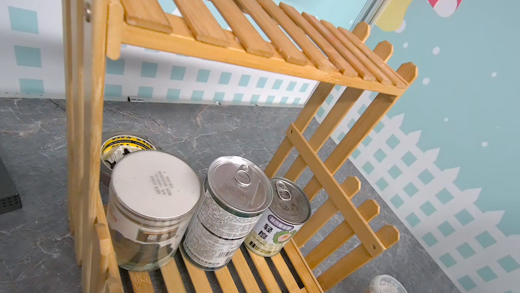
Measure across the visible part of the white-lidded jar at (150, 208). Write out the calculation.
Physical span ≈ 12.4 cm
Opposite edges: (139, 270), (162, 151)
Span in pixels = √((162 − 139)² + (270 − 151)²) = 121 px
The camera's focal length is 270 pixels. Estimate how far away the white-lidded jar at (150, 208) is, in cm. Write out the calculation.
Distance from the camera = focal length × physical span / span in pixels = 270 × 12.4 / 121 = 27.7 cm
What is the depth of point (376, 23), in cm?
73.0
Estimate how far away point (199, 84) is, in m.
0.612
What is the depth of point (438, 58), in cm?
63.5
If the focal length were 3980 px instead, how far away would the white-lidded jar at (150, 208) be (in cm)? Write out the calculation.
Distance from the camera = focal length × physical span / span in pixels = 3980 × 12.4 / 121 = 407.9 cm
